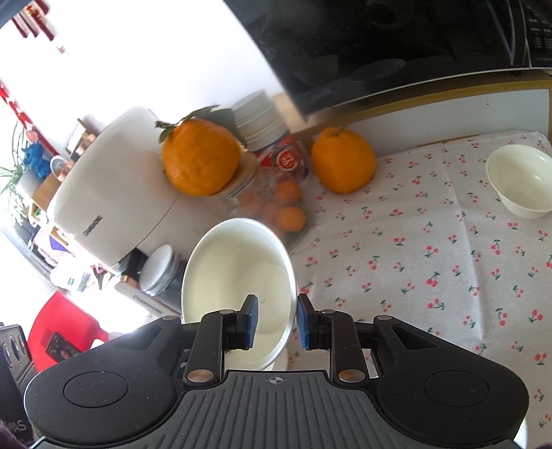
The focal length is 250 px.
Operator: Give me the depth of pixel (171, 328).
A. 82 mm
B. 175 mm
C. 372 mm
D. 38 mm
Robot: A.
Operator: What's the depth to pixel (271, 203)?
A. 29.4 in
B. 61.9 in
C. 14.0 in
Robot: C.
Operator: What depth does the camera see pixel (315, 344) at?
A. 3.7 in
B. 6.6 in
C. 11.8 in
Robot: A.
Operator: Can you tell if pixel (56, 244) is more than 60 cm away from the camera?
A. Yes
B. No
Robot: A.
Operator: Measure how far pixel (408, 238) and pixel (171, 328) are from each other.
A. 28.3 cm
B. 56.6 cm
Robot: A.
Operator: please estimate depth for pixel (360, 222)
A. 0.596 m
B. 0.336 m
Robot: B.
